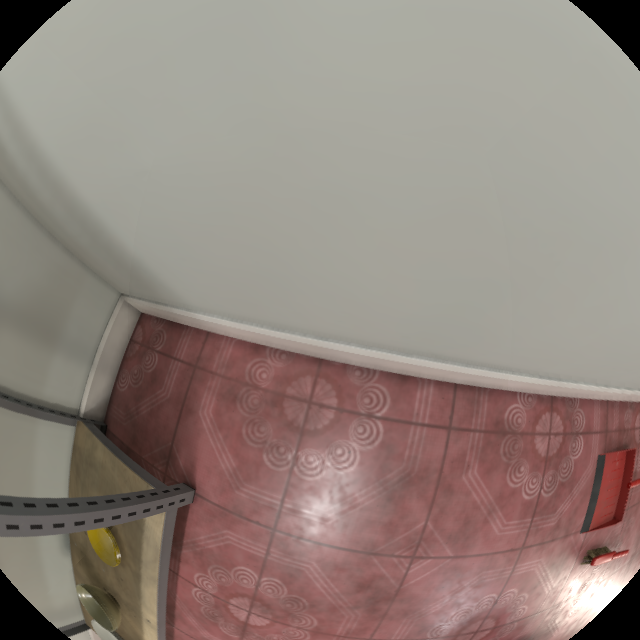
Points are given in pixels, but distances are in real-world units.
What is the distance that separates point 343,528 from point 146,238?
0.604 meters

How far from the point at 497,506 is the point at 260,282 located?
2.124 ft

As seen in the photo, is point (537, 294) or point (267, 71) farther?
point (537, 294)

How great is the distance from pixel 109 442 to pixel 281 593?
55.8 centimetres

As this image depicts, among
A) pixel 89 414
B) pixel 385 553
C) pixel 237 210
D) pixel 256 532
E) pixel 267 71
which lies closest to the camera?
pixel 267 71

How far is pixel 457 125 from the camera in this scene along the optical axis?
0.082 m

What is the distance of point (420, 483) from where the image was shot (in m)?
0.381

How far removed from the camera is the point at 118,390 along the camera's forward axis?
54.3 cm

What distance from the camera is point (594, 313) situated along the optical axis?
0.146 metres

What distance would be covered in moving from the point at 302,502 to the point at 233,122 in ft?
1.856

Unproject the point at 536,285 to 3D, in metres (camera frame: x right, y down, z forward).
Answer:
(0.197, -0.031, 0.159)

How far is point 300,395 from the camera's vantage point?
0.491m

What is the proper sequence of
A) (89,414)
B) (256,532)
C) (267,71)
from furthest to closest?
1. (89,414)
2. (256,532)
3. (267,71)

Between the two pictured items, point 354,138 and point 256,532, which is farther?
point 256,532

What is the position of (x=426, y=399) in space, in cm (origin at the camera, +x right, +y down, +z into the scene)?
(21.9, 16.4, 45.3)

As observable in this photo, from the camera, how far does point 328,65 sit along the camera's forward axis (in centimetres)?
7.1

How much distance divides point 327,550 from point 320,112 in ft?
2.066

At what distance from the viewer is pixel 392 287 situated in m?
0.238

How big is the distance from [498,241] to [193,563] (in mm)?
815

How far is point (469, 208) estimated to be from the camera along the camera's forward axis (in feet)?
0.417

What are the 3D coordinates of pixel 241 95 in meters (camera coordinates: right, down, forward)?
(-0.044, -0.127, 0.092)

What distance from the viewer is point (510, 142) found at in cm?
7.6

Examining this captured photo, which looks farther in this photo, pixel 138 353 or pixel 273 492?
pixel 138 353
